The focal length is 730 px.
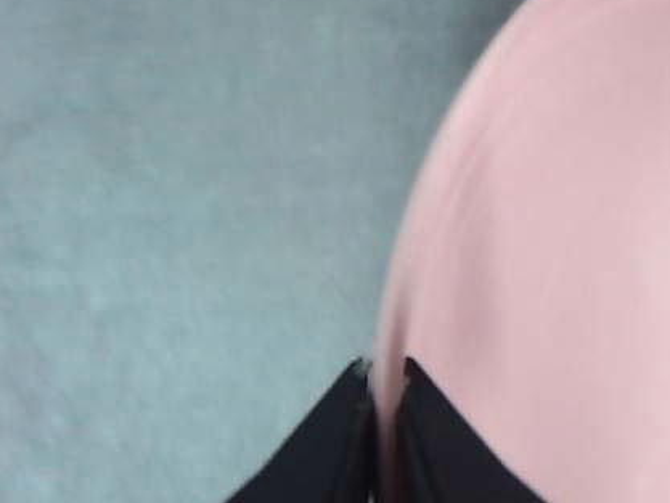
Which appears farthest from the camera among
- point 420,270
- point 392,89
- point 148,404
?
point 148,404

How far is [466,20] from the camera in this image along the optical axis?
370mm

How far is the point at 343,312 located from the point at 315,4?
169mm

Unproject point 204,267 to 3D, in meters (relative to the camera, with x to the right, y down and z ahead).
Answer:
(-0.073, 0.009, 0.417)

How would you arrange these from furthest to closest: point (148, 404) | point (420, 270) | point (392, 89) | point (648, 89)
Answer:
point (148, 404) > point (392, 89) > point (648, 89) > point (420, 270)

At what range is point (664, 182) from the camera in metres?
0.174

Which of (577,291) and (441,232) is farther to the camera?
(577,291)

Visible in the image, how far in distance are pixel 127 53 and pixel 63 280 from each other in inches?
5.47

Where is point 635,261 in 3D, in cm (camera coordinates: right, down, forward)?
(7.3, 0.2, 17.5)

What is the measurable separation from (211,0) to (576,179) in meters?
0.311

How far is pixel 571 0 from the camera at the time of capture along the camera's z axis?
5.79 inches

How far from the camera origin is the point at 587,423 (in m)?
0.173

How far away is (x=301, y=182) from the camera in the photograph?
0.399 metres

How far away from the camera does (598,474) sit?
6.88 inches

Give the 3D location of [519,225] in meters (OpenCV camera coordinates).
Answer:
(0.040, -0.006, 0.155)

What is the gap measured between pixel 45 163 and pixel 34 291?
0.077 metres

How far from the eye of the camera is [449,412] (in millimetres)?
101

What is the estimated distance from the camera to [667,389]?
18.5 cm

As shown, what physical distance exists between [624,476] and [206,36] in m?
0.331

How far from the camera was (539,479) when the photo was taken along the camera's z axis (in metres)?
0.166

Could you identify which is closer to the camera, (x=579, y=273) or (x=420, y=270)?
(x=420, y=270)
